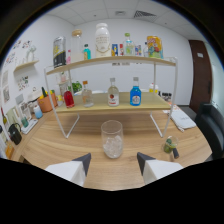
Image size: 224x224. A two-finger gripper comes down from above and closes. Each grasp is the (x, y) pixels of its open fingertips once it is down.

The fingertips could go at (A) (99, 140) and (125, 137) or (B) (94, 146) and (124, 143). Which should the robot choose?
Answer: A

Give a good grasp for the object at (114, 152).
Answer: [[98, 135], [125, 133]]

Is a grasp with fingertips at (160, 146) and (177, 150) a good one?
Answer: Yes

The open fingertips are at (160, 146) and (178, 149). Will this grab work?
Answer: Yes

